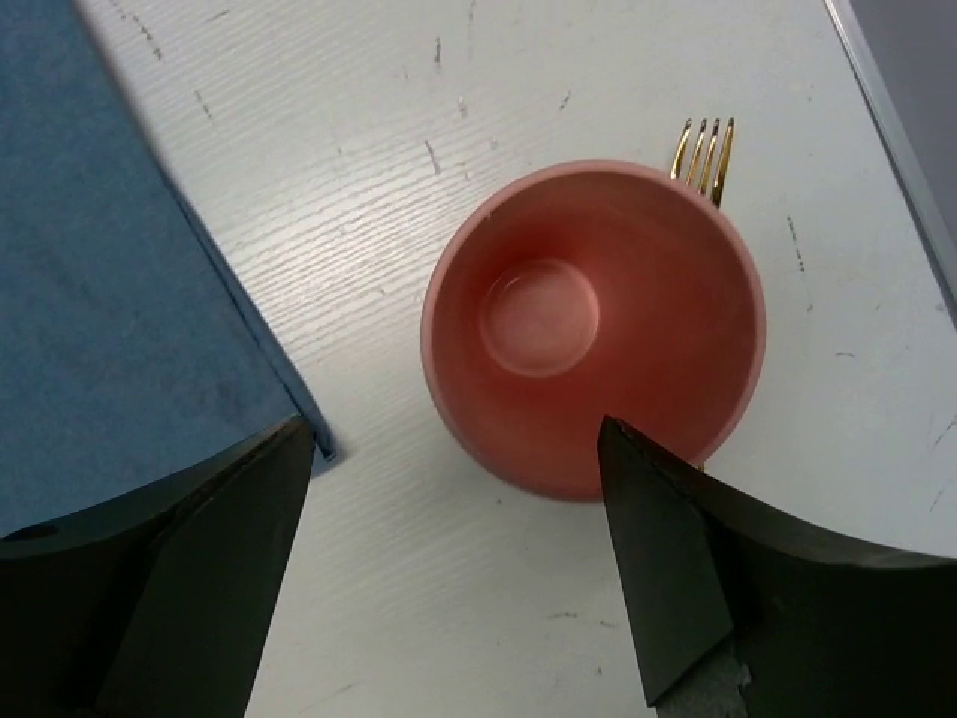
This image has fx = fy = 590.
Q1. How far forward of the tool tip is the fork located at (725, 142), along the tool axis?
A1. 6.5 in

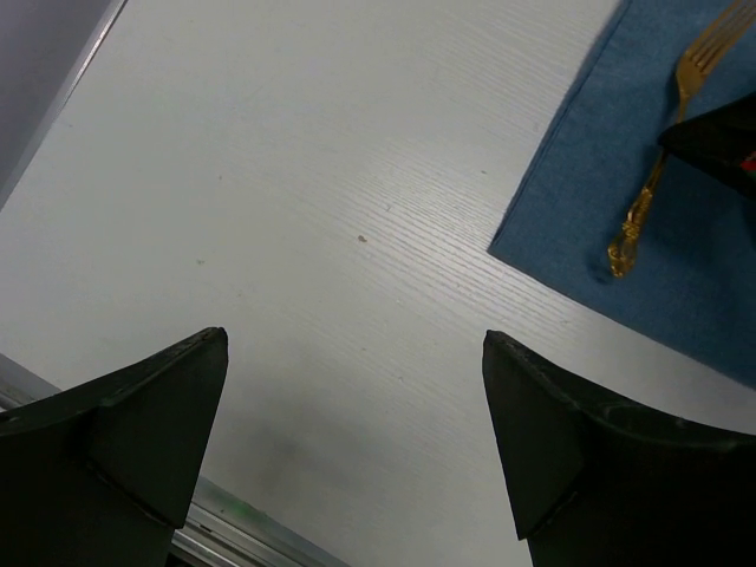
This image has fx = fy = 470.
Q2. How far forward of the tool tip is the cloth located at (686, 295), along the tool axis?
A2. 4.8 in

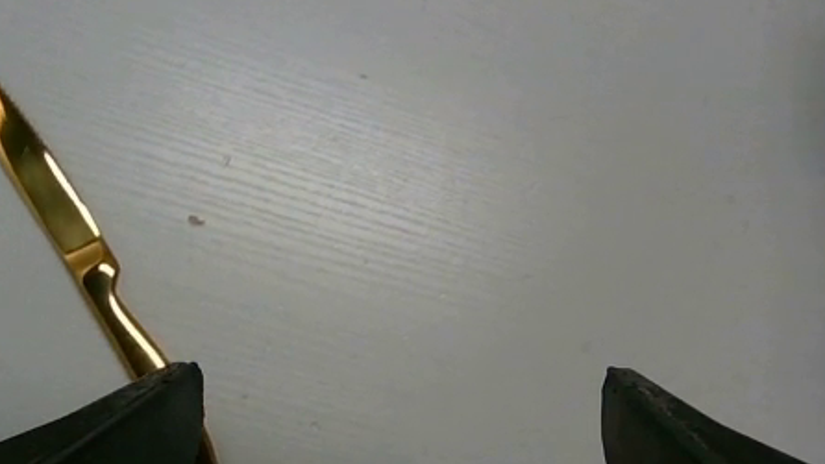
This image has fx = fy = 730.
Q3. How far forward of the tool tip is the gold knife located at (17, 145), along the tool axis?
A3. 5.9 in

